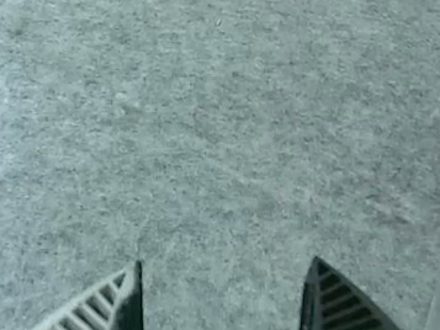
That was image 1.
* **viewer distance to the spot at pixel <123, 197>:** 23.2 centimetres
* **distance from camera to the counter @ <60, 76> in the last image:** 27.0 centimetres
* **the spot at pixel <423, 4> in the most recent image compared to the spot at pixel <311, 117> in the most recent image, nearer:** the spot at pixel <311, 117> in the most recent image
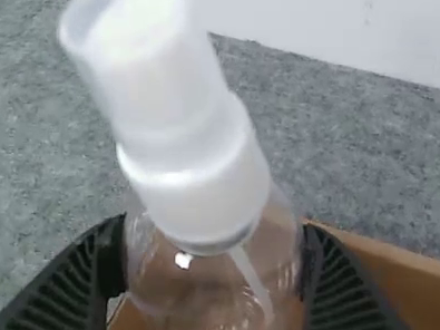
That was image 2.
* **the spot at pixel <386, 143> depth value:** 24.2 centimetres
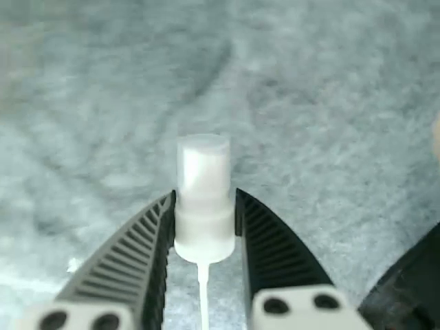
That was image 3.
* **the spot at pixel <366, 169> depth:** 17.0 centimetres
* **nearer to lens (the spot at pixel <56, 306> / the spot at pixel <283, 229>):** the spot at pixel <56, 306>
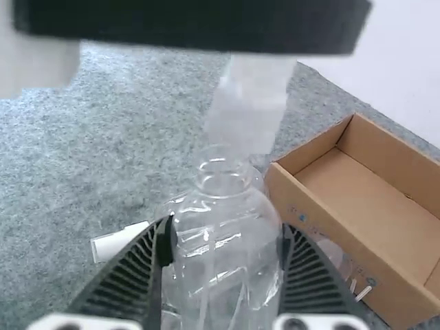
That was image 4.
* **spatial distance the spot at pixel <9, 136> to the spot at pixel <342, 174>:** 33.4 centimetres
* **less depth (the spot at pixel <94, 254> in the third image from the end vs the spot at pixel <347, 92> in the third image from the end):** the spot at pixel <94, 254> in the third image from the end
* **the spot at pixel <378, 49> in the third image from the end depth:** 26.1 centimetres
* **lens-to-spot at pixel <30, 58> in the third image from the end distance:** 28.4 centimetres
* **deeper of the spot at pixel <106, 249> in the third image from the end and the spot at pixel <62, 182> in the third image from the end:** the spot at pixel <62, 182> in the third image from the end
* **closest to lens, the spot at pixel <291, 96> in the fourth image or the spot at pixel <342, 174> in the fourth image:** the spot at pixel <342, 174> in the fourth image
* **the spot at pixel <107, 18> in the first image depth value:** 30.4 centimetres
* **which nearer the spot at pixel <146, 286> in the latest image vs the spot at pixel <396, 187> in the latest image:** the spot at pixel <146, 286> in the latest image
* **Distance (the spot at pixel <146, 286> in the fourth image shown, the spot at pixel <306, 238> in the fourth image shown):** 6.0 centimetres
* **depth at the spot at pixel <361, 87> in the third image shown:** 14.8 centimetres
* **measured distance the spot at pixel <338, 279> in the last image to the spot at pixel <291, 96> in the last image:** 38.0 centimetres
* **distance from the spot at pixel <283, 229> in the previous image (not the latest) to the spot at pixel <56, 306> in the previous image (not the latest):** 7.2 centimetres
